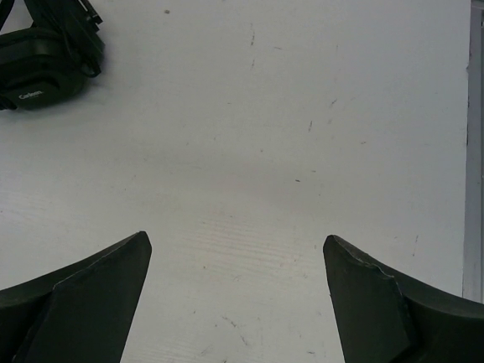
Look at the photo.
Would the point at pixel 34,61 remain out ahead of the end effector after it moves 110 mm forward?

yes

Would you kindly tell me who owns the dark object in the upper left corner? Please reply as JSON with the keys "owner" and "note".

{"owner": null, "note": "The photo doesn't show who owns the dark object."}

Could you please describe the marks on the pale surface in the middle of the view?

It has small dark scuffs and specks scattered across it.

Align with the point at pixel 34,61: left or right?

left

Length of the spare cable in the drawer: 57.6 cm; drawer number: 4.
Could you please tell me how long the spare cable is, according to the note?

The spare cable is 57.6 cm long.

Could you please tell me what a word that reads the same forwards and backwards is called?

A word that reads the same in both directions is called a palindrome.

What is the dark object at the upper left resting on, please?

A pale, flat surface

